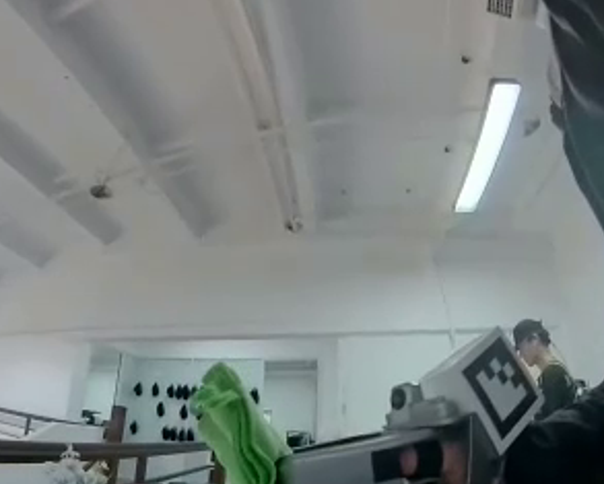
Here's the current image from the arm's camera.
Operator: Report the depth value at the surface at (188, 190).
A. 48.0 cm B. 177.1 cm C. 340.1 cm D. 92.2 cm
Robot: C. 340.1 cm
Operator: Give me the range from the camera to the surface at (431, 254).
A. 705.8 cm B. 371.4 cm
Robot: B. 371.4 cm
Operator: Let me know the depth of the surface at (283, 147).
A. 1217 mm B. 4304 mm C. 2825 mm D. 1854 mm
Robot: C. 2825 mm
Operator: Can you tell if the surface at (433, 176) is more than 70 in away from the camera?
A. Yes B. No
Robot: A. Yes
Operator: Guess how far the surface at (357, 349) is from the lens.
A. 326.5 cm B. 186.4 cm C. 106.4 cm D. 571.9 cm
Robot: A. 326.5 cm
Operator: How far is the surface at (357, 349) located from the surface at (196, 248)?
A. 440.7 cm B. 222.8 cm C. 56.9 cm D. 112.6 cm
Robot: B. 222.8 cm
